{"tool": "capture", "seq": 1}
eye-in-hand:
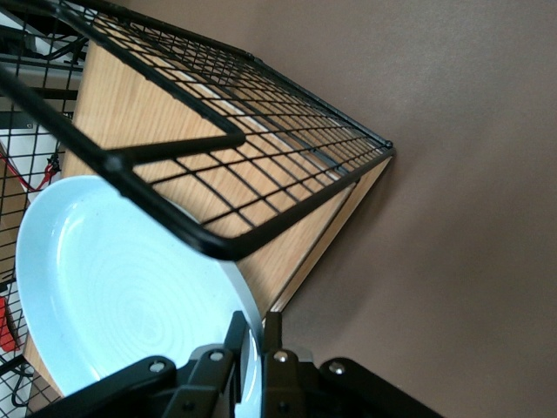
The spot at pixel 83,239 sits 0.198 m from the camera.
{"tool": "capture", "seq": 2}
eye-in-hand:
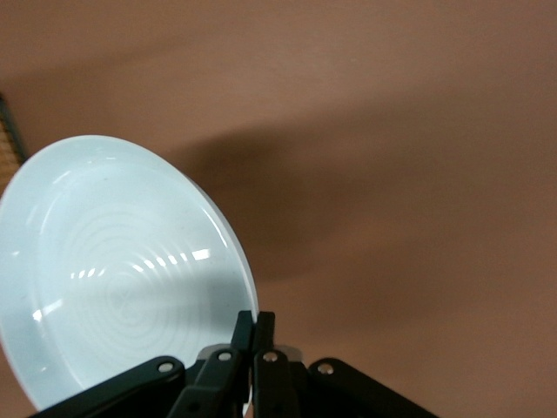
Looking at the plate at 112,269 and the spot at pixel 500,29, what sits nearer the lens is the plate at 112,269.
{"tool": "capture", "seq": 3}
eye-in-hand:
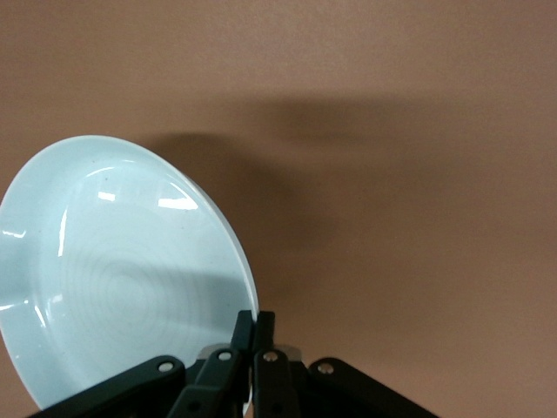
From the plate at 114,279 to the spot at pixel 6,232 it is 0.066 m.
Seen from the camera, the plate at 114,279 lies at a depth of 0.193 m.
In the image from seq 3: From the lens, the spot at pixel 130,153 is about 0.164 m away.
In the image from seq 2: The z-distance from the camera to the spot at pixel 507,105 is 0.372 m.
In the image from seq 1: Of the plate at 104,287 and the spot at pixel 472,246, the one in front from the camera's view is the plate at 104,287.
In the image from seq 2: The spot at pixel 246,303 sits 0.169 m from the camera.
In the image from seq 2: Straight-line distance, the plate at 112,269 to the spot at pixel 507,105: 0.421 m.
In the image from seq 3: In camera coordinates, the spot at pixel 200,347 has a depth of 0.183 m.
